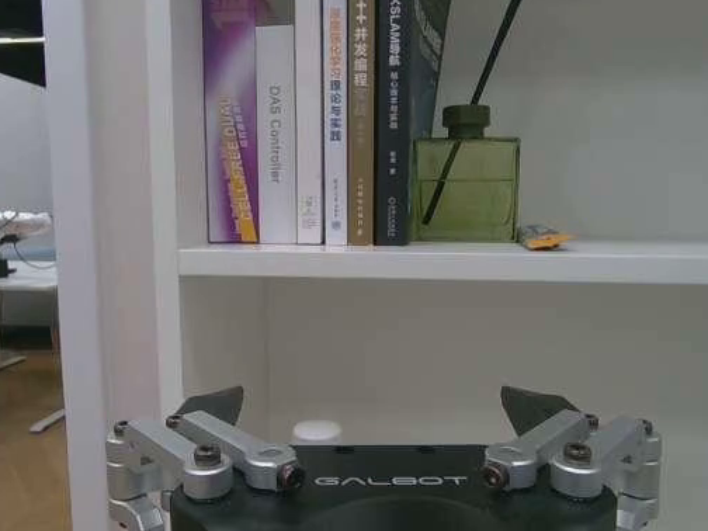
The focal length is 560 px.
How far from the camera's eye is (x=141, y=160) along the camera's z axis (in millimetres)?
630

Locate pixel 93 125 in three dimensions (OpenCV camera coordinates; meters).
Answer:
(-0.300, -0.161, 0.629)

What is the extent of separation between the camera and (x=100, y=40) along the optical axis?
617mm

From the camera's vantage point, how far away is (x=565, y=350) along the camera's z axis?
0.608 meters

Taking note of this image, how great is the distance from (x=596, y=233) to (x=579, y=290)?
0.063 m

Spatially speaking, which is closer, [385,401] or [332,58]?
[332,58]

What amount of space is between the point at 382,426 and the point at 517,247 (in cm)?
31.2

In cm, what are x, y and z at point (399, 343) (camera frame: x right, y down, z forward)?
(5.1, 8.8, 62.5)

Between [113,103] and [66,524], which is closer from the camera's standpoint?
[113,103]

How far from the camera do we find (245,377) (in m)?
0.549

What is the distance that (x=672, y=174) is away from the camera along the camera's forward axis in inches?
22.65

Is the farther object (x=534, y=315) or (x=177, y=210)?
(x=534, y=315)

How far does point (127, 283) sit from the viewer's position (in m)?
0.650

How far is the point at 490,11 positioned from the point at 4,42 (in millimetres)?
5175

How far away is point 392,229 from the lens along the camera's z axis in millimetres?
424

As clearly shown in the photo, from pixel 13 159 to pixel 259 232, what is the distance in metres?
4.229

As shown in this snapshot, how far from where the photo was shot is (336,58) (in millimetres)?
414

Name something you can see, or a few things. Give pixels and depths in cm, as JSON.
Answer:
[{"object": "green diffuser bottle", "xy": [465, 187], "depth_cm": 47.2}]
